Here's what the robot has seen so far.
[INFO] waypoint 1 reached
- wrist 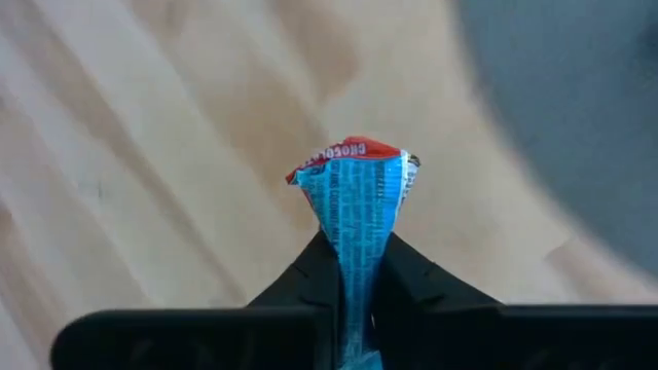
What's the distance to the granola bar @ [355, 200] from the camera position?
Approximately 3.1 in.
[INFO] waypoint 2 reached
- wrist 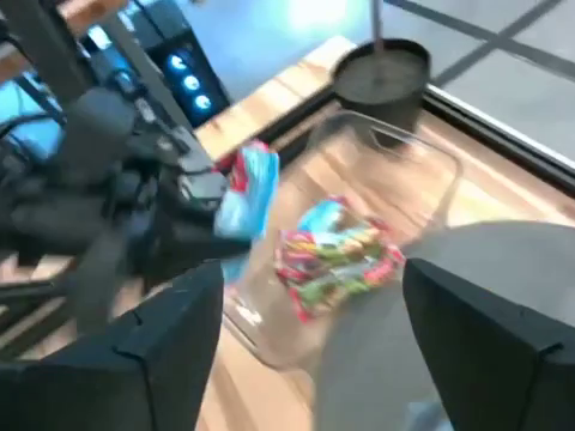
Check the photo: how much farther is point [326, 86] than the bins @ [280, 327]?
Point [326, 86] sits 7.1 in further back.
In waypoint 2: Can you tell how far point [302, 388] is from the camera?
Point [302, 388] sits about 15.4 in away.
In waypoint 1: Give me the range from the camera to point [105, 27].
It's 7.8 in away.
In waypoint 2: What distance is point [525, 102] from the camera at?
Looks like 65.3 in.
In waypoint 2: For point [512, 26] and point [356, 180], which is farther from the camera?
That's point [512, 26].
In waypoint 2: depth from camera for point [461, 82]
71.8 in from the camera.
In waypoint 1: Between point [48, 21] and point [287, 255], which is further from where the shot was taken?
Point [48, 21] is the more distant one.
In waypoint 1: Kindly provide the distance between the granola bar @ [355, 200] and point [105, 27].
The distance is about 8.2 in.
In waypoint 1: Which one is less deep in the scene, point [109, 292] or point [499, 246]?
That's point [499, 246].
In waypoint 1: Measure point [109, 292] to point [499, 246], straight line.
It comes to 8.4 in.
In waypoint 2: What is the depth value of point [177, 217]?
10.3 in or so.
